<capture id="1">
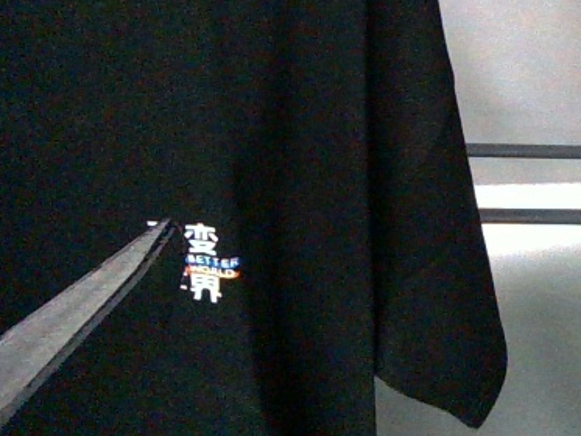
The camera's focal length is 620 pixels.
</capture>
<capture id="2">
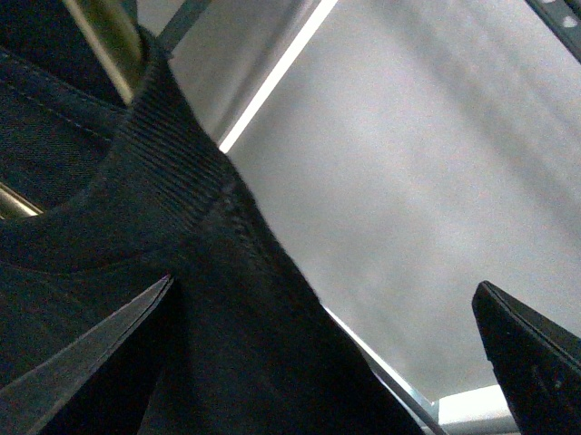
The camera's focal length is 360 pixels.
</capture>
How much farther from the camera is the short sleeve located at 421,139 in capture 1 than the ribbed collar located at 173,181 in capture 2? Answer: 0.233 meters.
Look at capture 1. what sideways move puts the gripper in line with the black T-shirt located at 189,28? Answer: 0.085 meters left.
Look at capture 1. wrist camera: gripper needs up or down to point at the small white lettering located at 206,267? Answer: Down.
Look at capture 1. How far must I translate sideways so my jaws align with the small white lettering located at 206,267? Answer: 0.088 meters left.
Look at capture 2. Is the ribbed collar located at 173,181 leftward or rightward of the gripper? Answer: Left.
